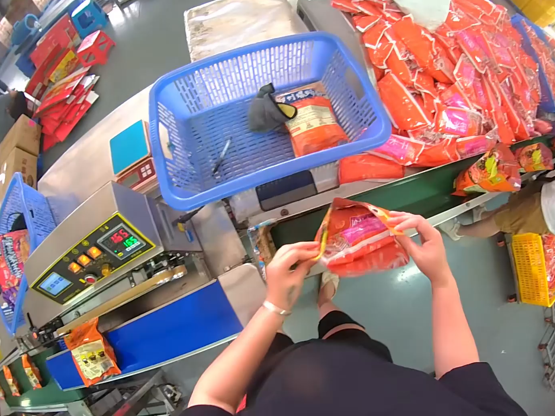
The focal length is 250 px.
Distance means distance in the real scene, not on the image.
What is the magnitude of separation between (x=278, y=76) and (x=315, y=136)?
258 mm

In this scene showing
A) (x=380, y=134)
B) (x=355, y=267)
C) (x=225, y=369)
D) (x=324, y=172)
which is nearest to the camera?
(x=225, y=369)

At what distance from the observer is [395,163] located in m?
0.674

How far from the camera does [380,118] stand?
54.2 centimetres

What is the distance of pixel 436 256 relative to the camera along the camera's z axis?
0.334m

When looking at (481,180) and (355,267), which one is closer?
(355,267)

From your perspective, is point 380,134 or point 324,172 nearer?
point 380,134

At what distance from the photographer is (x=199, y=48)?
84.5cm

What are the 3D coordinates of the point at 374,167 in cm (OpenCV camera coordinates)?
(28.0, -12.2, 67.8)

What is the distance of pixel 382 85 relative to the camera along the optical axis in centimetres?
64.1

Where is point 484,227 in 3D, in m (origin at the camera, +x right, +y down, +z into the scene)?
(1.287, 0.105, 1.146)

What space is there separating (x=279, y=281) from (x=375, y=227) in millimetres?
218

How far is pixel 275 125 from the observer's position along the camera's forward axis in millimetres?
711

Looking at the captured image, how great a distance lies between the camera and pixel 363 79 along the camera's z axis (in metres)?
0.566

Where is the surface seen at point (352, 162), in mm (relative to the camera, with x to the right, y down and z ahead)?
(224, -140, 713)

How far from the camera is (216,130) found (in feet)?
2.493

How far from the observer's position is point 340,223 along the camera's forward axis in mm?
476

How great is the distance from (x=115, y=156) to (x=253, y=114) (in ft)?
1.557

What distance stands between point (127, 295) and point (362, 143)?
2.134 ft

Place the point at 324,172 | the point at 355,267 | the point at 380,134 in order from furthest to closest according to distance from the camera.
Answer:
the point at 324,172, the point at 380,134, the point at 355,267

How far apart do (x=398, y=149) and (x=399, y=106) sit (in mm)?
137

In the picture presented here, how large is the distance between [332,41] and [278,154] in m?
0.398
